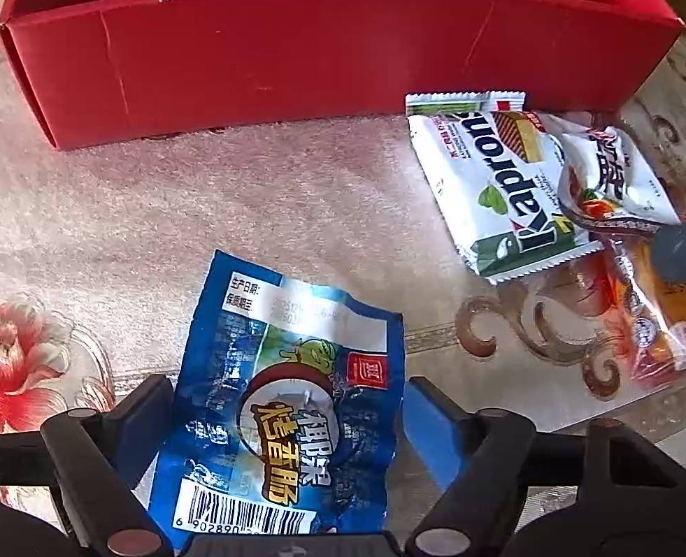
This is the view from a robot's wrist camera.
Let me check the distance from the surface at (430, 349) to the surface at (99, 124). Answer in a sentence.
The Euclidean distance from the surface at (430, 349) to the surface at (99, 124) measures 14.7 centimeters.
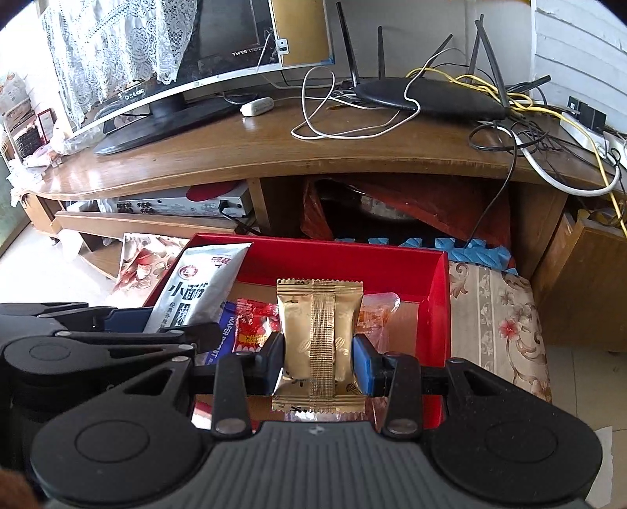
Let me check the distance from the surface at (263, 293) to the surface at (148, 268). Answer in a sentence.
The Euclidean distance from the surface at (263, 293) to the surface at (148, 268) measures 21.2 centimeters.
